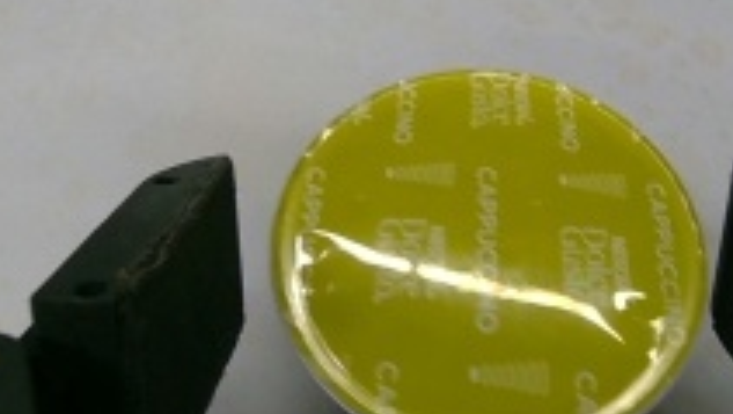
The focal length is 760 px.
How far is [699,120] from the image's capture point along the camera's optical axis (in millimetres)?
145

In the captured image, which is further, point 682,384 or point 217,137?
point 217,137

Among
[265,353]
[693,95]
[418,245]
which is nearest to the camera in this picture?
[418,245]

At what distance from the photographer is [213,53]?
0.161m

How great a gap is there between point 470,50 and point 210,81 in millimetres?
54

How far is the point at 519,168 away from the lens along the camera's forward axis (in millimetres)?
103

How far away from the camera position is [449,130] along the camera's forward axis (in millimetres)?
107

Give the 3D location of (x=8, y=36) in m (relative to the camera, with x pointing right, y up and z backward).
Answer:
(-0.077, 0.037, -0.166)

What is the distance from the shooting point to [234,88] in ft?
0.510

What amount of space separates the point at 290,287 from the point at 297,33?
8.4 cm

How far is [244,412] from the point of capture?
0.123 metres

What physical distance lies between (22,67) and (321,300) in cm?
10.1

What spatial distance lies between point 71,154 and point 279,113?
0.134 ft

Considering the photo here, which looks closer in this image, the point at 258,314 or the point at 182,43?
the point at 258,314

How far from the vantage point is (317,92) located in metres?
0.154

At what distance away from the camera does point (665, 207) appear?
0.308 feet

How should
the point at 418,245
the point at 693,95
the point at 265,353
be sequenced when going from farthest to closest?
the point at 693,95, the point at 265,353, the point at 418,245

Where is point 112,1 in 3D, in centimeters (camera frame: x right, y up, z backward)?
(-5.6, 4.6, -17.0)

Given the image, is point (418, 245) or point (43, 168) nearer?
point (418, 245)

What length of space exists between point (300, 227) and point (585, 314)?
0.124 ft

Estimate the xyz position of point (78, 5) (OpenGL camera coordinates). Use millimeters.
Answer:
(-63, 45, -170)

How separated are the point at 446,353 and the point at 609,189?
32 millimetres

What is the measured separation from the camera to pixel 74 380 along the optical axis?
7.0 centimetres
